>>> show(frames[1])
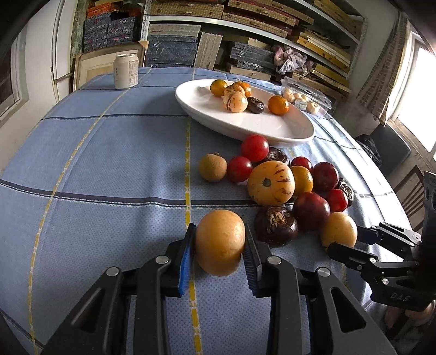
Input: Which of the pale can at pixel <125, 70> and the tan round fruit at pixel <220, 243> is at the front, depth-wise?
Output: the tan round fruit
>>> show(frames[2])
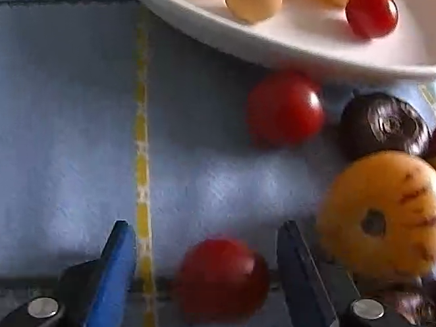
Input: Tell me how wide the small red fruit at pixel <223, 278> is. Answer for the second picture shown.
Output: 2.8 cm
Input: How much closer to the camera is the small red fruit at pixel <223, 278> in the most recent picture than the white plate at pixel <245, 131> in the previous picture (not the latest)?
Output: 7.7 cm
